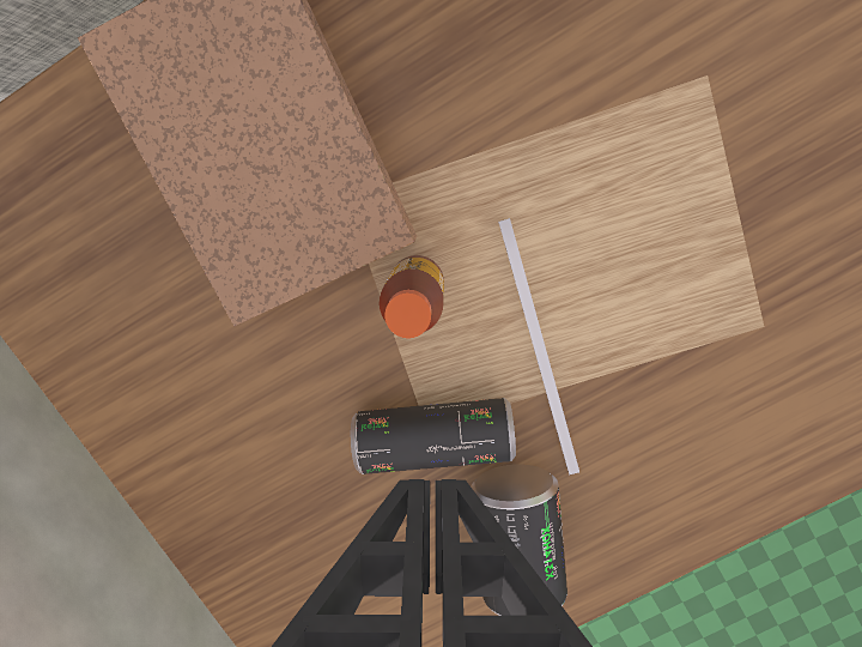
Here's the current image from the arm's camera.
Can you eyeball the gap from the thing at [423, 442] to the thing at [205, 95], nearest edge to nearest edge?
About 111 mm.
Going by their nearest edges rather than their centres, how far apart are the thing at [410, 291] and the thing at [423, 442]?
About 79 mm.
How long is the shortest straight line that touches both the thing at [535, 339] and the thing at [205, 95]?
About 68 mm.
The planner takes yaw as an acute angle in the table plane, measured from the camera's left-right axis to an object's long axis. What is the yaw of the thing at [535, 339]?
About 73 degrees.
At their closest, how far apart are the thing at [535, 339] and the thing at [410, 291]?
About 56 mm.
